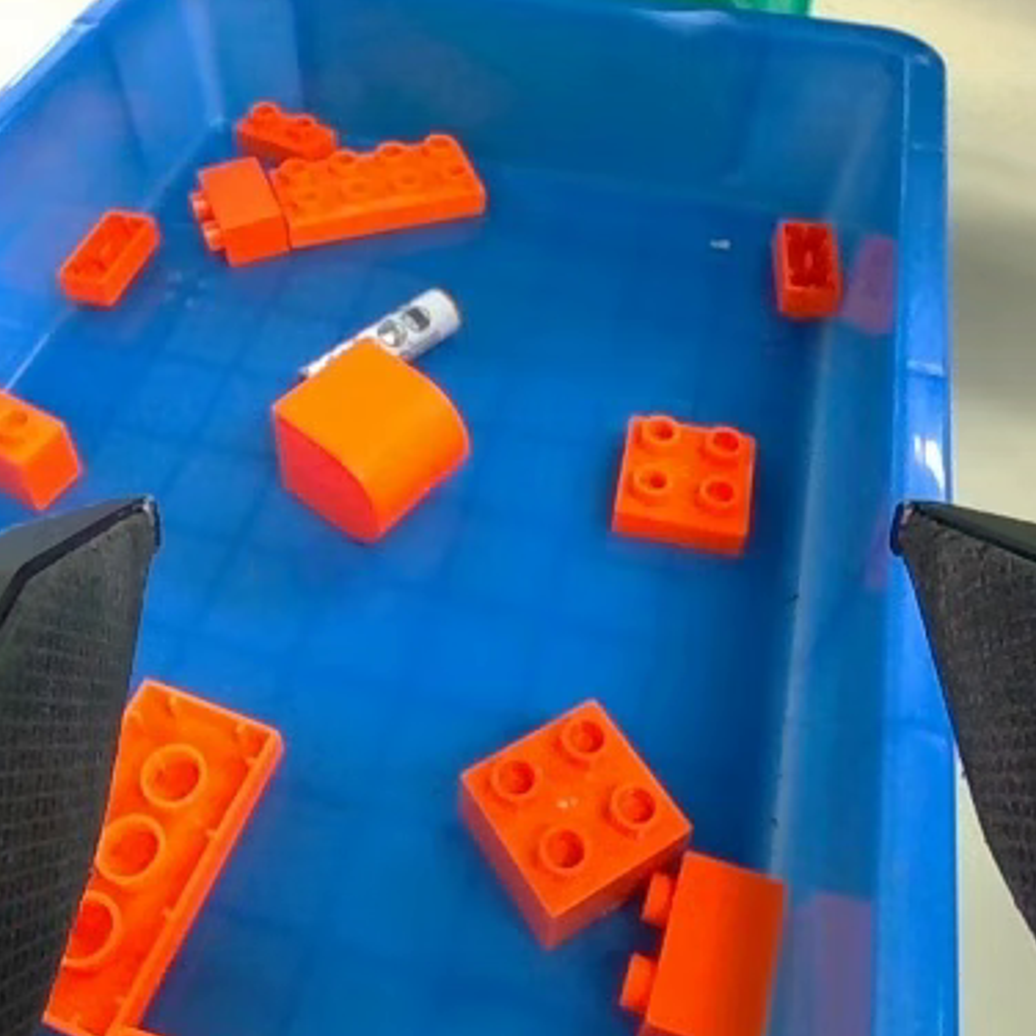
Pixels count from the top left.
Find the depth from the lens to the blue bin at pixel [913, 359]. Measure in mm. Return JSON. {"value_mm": 205}
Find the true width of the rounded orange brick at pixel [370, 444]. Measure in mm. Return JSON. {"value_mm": 40}
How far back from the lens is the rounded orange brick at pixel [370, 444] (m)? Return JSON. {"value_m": 0.239}
